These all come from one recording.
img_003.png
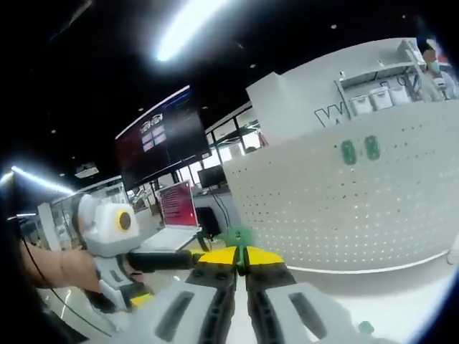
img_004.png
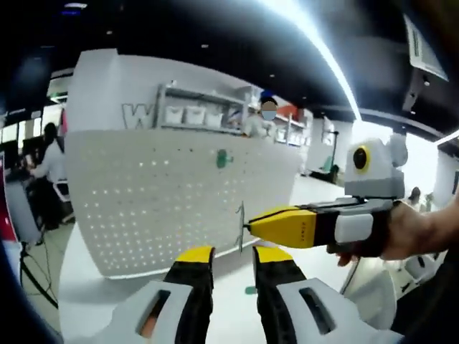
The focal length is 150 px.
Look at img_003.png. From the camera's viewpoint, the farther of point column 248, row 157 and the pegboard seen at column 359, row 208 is point column 248, row 157.
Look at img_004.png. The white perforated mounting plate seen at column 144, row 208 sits 0.27 meters from the camera.
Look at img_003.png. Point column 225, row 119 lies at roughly 4.28 meters from the camera.
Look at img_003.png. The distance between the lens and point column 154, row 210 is 4.07 meters.
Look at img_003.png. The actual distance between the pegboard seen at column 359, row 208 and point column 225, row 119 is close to 4.46 meters.
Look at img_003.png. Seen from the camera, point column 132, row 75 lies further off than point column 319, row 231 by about 1.10 meters.
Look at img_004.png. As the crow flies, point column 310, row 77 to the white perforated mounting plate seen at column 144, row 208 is 3.74 meters.
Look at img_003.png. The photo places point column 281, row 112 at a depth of 2.53 meters.
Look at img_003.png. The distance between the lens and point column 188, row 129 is 0.60 meters.
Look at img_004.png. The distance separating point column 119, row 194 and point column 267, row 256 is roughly 0.28 meters.
